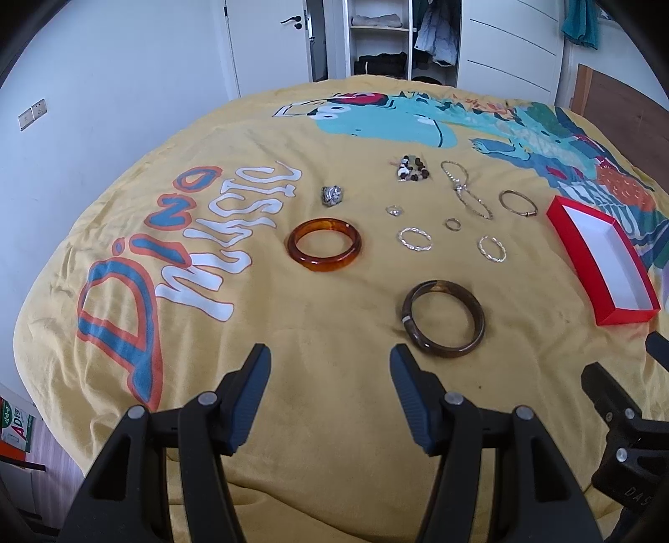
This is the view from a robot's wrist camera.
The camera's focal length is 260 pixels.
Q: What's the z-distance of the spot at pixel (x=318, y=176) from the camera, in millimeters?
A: It's roughly 357 millimeters from the lens.
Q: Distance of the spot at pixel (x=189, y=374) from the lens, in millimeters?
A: It's about 173 millimeters away.
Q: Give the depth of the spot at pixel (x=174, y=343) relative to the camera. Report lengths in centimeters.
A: 19 centimeters from the camera.
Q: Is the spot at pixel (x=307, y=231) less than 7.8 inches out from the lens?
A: no
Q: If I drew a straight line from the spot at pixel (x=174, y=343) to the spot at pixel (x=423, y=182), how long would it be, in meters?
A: About 0.37 meters.
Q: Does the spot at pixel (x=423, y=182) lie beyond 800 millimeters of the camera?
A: no
